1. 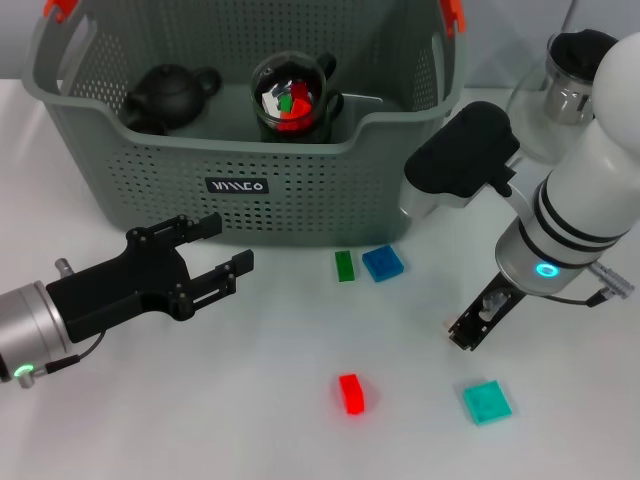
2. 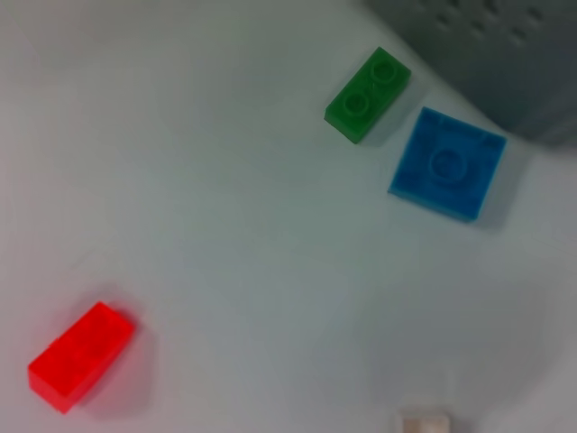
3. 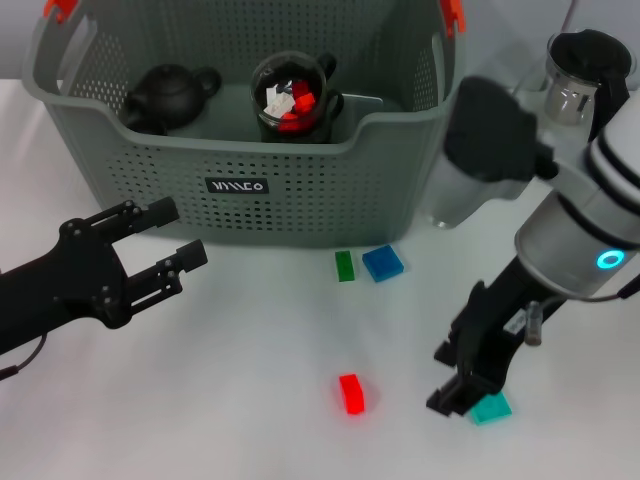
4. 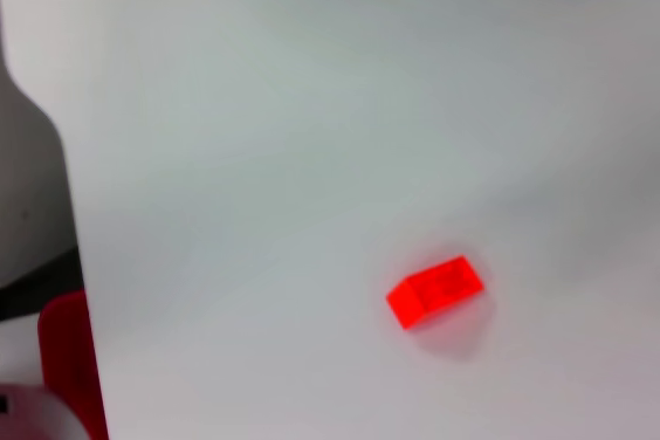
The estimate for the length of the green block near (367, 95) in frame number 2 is three centimetres.
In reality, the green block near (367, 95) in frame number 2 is two centimetres wide.
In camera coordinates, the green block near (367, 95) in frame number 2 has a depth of twenty centimetres.
